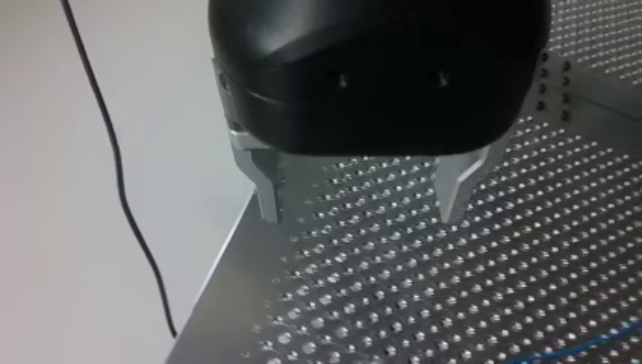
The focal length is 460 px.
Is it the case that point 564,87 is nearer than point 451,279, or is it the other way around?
point 451,279

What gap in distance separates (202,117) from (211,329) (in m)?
0.202

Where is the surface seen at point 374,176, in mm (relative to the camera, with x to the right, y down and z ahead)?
(47, -19, 442)

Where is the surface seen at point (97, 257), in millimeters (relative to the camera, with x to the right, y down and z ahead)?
(-176, 47, 356)

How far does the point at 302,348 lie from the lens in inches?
13.68

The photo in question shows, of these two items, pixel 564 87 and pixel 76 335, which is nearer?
pixel 76 335

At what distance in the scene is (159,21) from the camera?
494 millimetres

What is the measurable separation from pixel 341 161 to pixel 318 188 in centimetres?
4.1

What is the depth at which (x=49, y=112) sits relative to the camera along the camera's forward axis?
16.16 inches

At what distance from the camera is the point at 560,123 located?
1.747 feet

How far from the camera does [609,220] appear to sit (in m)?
0.473

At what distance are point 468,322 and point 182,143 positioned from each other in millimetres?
296

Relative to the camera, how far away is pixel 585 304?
0.418 metres

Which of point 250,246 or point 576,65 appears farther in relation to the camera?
point 576,65

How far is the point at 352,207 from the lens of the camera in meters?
0.419

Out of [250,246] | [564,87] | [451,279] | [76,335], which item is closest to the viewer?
[76,335]

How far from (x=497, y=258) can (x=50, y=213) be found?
1.253 ft

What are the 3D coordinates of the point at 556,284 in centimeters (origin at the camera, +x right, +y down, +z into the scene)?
(21.0, 8.0, 42.2)

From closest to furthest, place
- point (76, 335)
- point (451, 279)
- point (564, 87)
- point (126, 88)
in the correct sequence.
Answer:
point (76, 335), point (451, 279), point (126, 88), point (564, 87)

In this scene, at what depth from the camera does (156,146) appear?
0.414 metres

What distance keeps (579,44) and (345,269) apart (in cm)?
47.6

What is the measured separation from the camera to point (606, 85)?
0.585 m

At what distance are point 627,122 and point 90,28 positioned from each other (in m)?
0.616
